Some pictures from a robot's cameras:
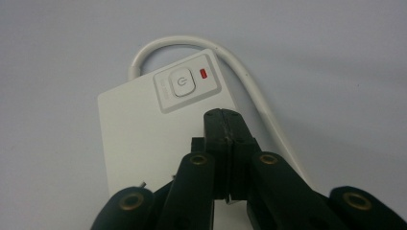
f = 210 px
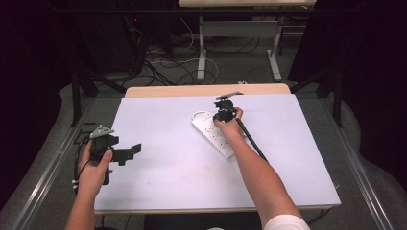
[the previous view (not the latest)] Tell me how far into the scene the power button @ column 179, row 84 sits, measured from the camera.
12.5 cm.
